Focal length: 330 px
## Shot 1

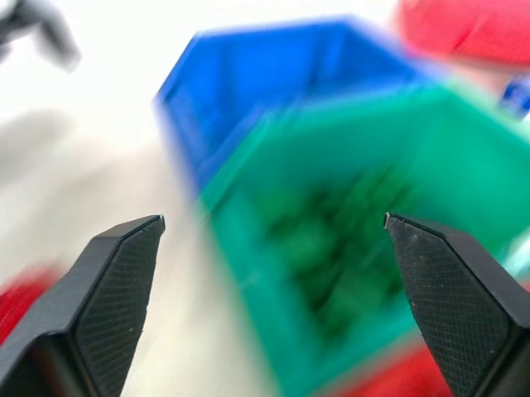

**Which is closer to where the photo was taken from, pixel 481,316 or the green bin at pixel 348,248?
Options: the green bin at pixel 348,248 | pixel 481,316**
pixel 481,316

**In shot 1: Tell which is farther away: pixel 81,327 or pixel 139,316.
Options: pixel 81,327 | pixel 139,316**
pixel 139,316

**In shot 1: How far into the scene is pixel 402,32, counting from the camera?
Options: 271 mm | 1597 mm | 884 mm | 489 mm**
489 mm

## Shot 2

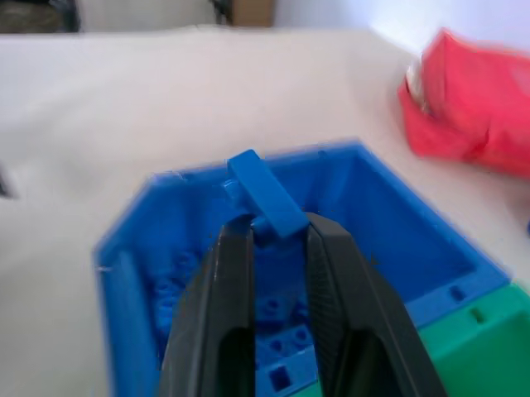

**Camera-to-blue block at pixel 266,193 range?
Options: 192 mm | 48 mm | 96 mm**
96 mm

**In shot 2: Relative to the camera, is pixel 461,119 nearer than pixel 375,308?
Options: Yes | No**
No

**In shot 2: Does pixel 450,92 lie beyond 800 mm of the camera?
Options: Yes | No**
No

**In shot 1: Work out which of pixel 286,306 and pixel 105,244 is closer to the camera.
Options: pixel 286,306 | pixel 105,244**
pixel 105,244

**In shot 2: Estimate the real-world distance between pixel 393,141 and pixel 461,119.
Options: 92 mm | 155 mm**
92 mm

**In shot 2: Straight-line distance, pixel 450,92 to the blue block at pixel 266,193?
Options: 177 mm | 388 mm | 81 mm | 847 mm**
388 mm

